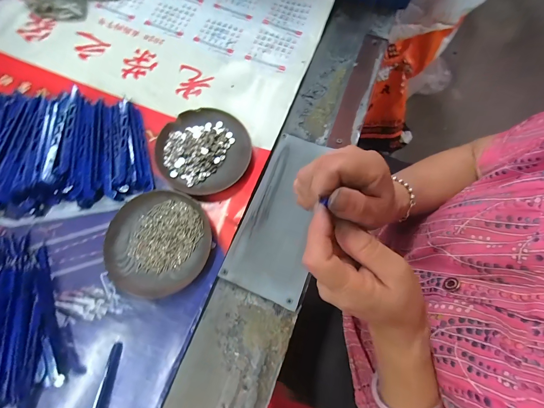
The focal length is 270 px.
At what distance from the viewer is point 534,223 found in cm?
21.6

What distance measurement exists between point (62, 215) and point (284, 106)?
12.06 inches

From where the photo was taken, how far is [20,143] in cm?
31.1

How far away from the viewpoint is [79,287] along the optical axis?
11.93 inches

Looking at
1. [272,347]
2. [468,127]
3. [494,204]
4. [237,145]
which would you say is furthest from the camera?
[468,127]

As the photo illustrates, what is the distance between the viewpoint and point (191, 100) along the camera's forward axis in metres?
0.370

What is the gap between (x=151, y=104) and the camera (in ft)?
1.210

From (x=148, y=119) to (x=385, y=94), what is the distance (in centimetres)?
66.9

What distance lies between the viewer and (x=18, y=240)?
311 mm

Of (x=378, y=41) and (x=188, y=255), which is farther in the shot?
(x=378, y=41)

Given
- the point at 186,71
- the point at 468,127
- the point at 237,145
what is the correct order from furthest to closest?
the point at 468,127 → the point at 186,71 → the point at 237,145

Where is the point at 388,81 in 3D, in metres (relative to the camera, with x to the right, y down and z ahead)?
(0.321, -0.336, 0.745)

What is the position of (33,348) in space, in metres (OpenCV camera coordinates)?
(-0.241, 0.146, 0.274)

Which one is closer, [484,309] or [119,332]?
[484,309]

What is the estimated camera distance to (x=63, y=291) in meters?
0.302

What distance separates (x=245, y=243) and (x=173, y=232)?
8.2cm

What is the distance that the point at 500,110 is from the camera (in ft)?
5.213

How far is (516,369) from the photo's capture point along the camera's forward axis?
184 millimetres

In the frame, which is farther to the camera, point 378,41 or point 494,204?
point 378,41

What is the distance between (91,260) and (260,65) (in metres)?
0.336

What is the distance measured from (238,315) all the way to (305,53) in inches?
14.30

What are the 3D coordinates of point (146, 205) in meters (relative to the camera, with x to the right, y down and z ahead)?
(-0.147, 0.002, 0.319)

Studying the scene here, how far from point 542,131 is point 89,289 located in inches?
19.18
